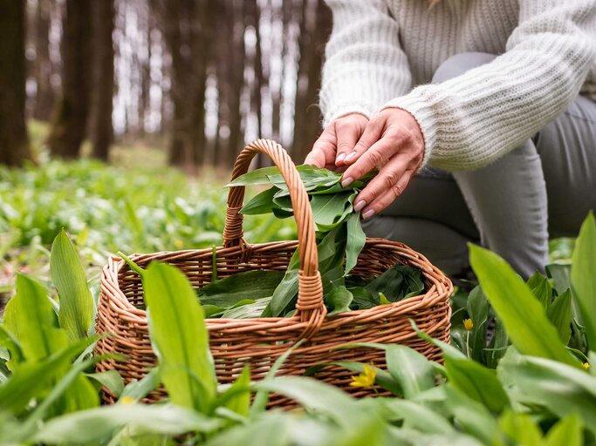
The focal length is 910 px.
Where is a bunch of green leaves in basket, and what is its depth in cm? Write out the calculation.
Location: (329, 251)
Opposite edges: (198, 291), (420, 272)
Size in pixels = √((420 - 198)² + (291 - 272)²) = 223 px
Physical size ≈ 27.2 cm
Depth = focal length × physical size / size in pixels = 910 × 27.2 / 223 = 111.0 cm
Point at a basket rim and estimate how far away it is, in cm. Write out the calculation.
Location: (275, 321)
Opposite edges: (102, 290), (450, 290)
Size in pixels = 450 - 102 = 348 px
Physical size ≈ 37.6 cm
Depth = focal length × physical size / size in pixels = 910 × 37.6 / 348 = 98.3 cm
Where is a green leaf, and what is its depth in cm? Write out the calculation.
Location: (180, 337)
Opposite edges: (157, 262), (201, 410)
Size in pixels = √((201 - 157)² + (410 - 262)²) = 154 px
Physical size ≈ 14.8 cm
Depth = focal length × physical size / size in pixels = 910 × 14.8 / 154 = 87.5 cm
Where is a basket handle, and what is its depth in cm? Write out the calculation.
Location: (304, 226)
Opposite edges: (250, 145), (319, 327)
Size in pixels = √((319 - 250)² + (327 - 145)²) = 195 px
Physical size ≈ 20.4 cm
Depth = focal length × physical size / size in pixels = 910 × 20.4 / 195 = 95.2 cm
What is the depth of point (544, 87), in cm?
122.9
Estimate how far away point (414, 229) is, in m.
1.588
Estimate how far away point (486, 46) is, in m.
1.485
